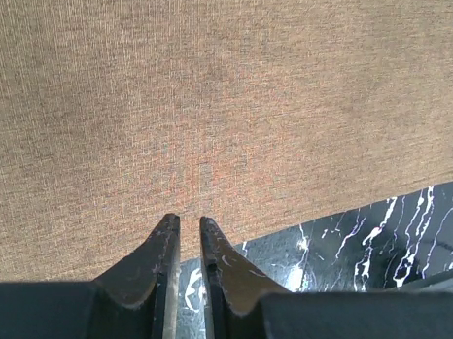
> Which way is the cloth at (86, 88), left or right of the gripper jaws?
Left
